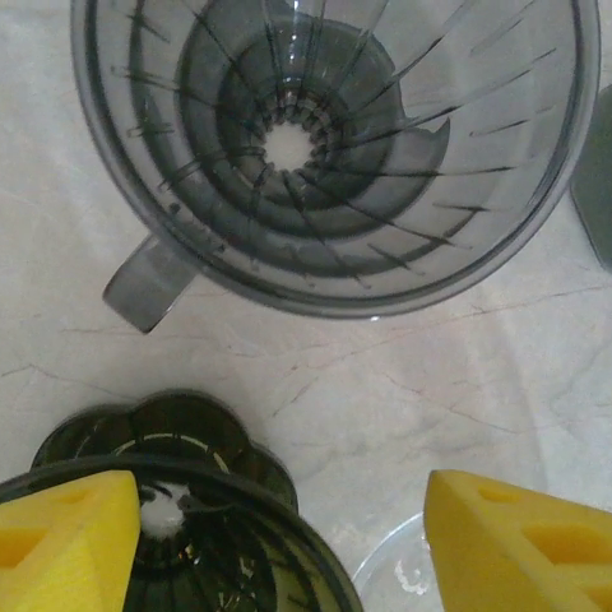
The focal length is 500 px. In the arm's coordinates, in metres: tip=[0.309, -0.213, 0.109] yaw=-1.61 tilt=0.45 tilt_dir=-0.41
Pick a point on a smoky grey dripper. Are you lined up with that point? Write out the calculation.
Smoky grey dripper: pixel (335, 140)
Where the gripper would land: (236, 396)
Error right in the image ≈ 0.033 m
Error up in the image ≈ 0.088 m
Image right, in the arm's axes = (cos(yaw), sin(yaw)) = (cos(-1.61), sin(-1.61)) = (-0.039, -0.999)
Image up, in the arm's axes = (-sin(yaw), cos(yaw)) = (0.999, -0.039)
Move = error right × image right + error up × image up = 0.033 × (-0.039, -0.999) + 0.088 × (0.999, -0.039) = (0.087, -0.036) m
New position = tip + move = (0.309, -0.213) + (0.087, -0.036) = (0.396, -0.249) m
Distance to move = √(0.087² + (-0.036)²) = 0.094 m
Lined up (within 0.02 m)? 0.094 ≥ 0.02, so no
